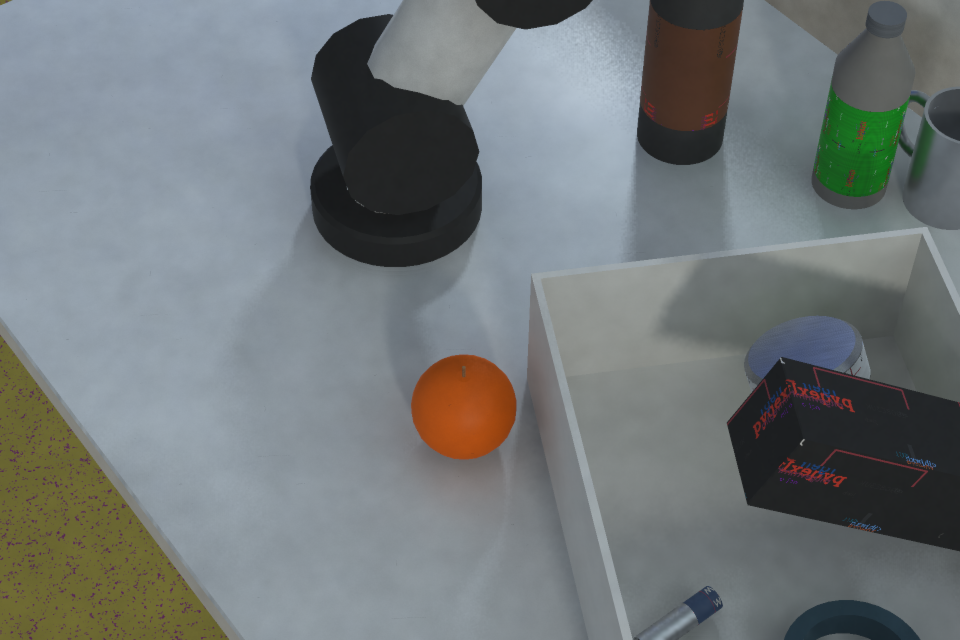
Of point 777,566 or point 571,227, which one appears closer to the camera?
point 777,566

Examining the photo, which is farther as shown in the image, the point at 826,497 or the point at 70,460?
the point at 70,460

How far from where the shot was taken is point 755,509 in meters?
1.285

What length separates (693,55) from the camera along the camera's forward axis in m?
1.434

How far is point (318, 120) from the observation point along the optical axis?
156.1 cm

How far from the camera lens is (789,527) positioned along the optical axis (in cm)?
127.5

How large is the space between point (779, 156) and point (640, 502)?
397 mm

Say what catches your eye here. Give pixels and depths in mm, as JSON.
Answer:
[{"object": "bottle", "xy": [865, 112], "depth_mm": 1411}]

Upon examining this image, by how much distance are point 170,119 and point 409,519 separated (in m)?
0.482

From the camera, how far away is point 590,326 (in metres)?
1.326

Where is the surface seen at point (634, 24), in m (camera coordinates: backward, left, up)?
(-1.651, -0.145, 0.277)

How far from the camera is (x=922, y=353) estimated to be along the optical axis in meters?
1.337

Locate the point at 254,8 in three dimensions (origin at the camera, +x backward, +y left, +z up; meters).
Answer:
(-1.663, 0.213, 0.294)

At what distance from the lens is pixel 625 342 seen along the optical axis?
1347 millimetres

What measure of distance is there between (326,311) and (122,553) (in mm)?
808

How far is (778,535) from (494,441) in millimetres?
216

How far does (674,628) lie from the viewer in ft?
3.929

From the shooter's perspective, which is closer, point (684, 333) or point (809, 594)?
point (809, 594)
